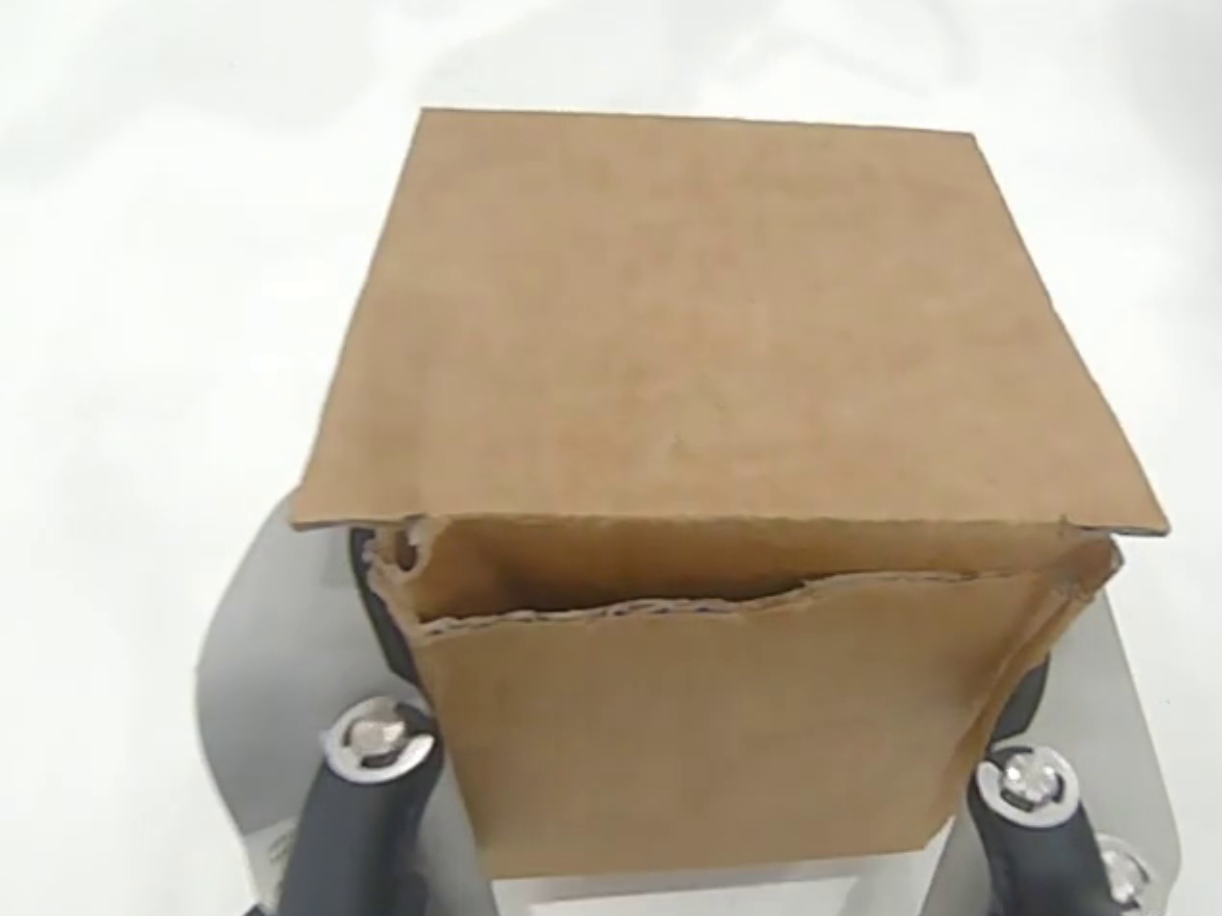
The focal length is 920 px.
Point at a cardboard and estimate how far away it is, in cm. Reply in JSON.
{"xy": [734, 447], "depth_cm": 9.7}
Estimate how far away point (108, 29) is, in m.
0.253
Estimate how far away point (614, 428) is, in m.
0.098
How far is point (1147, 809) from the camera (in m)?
0.092
